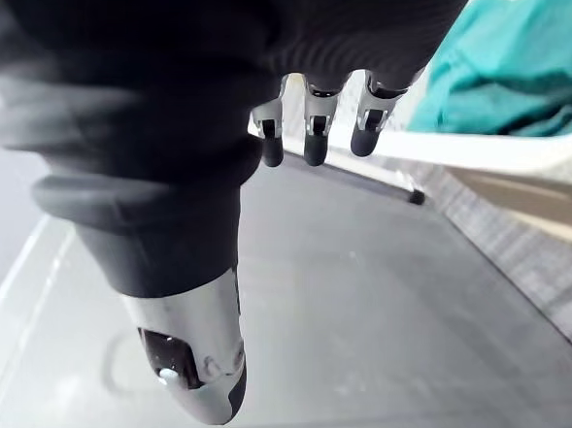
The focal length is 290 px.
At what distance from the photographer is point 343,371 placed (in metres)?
0.277

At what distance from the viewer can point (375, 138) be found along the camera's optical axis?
0.162 meters

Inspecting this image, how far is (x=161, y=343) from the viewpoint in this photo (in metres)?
0.066

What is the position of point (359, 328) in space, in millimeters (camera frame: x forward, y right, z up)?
(334, 86, -134)

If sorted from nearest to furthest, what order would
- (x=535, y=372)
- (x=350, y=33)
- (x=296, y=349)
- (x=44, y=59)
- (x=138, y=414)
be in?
1. (x=44, y=59)
2. (x=350, y=33)
3. (x=138, y=414)
4. (x=296, y=349)
5. (x=535, y=372)

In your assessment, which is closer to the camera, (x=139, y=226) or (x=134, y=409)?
(x=139, y=226)

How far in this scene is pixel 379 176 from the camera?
91.9cm

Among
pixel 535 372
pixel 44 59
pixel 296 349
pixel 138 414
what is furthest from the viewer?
pixel 535 372

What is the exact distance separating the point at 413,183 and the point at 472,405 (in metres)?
0.639

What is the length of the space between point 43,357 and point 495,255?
742mm

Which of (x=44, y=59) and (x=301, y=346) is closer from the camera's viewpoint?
(x=44, y=59)

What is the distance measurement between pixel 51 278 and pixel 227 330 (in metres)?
0.253

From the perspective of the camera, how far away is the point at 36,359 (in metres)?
0.193

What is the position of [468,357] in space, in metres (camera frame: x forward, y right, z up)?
(0.365, 0.233, -0.184)

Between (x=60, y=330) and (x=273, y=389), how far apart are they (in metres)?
0.171

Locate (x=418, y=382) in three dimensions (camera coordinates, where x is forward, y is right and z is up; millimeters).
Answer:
(299, 139, -178)

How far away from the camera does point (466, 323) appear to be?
0.428m

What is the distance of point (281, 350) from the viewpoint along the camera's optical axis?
0.889ft

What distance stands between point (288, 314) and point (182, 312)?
264 millimetres

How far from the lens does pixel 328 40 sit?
0.061 m

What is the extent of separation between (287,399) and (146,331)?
0.702 feet

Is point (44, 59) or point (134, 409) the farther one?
point (134, 409)

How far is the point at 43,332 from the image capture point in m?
0.208
